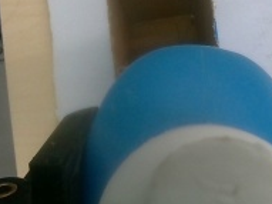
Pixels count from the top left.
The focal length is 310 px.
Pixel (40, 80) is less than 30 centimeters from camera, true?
Nope
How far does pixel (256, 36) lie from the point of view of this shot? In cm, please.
Its depth is about 43.8 centimeters.
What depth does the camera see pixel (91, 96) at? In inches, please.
Its depth is about 18.5 inches.
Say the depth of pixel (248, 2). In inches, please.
Close to 17.5 inches.
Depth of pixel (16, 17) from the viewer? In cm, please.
Maybe 51.6 centimeters.
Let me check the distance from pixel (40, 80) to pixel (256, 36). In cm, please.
My estimate is 33.6 centimeters.
